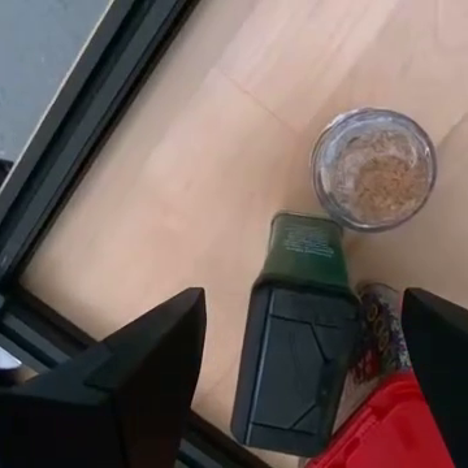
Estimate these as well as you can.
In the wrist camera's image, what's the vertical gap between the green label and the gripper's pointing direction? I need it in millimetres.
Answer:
up 3
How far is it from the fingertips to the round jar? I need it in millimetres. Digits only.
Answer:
48
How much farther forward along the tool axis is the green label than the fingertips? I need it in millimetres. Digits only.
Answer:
33
